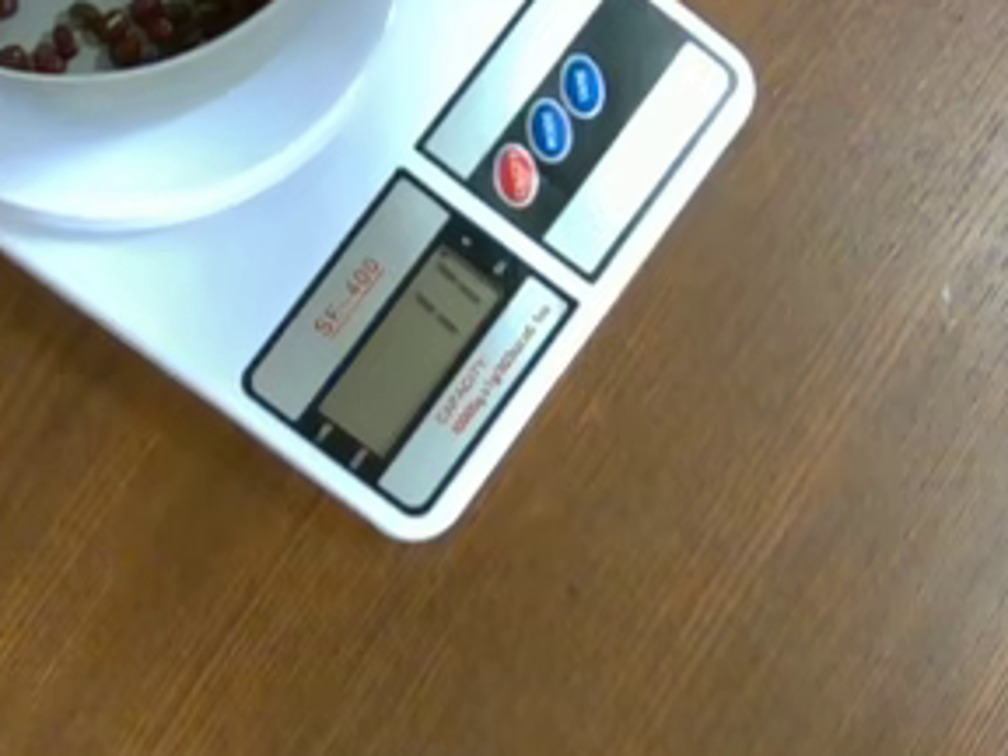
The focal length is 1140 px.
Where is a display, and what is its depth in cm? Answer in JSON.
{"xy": [446, 306], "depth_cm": 28.0}
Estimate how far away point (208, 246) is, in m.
0.275
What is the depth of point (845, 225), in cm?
30.0
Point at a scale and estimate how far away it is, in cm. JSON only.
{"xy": [358, 232], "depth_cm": 27.8}
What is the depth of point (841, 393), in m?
0.295
